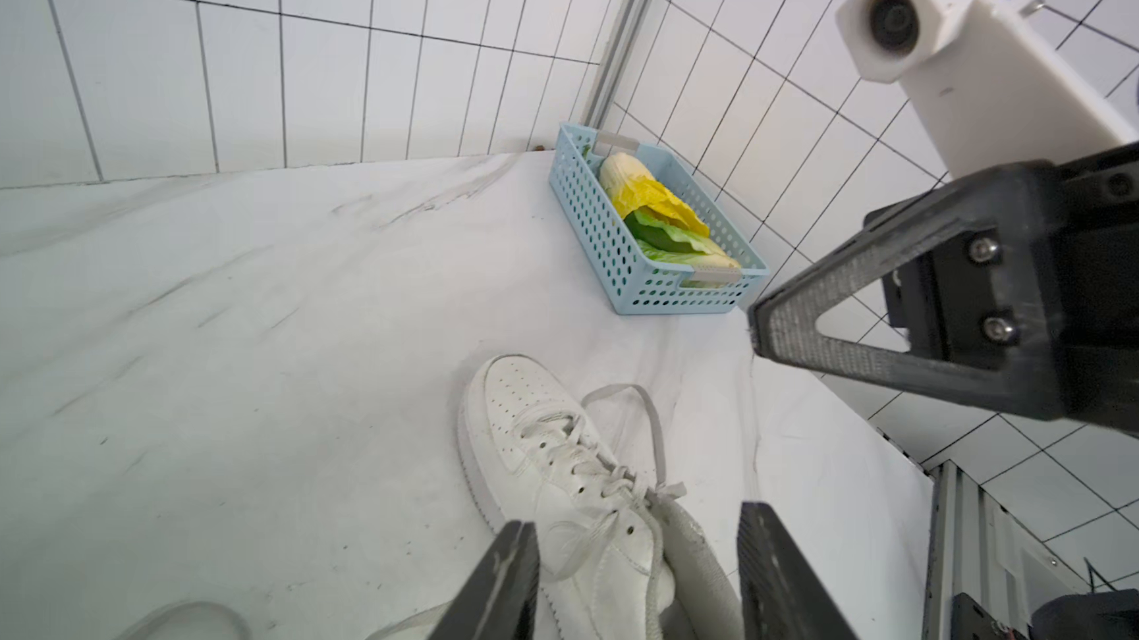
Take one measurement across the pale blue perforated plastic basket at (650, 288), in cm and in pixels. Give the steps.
Real size ~ 29.8 cm
Edges: (559, 135), (715, 312)
Size in the image = sqrt((715 - 559)**2 + (312 - 135)**2) = 236 px
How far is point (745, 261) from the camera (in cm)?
57.7
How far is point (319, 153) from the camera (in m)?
0.482
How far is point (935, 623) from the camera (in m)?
0.382
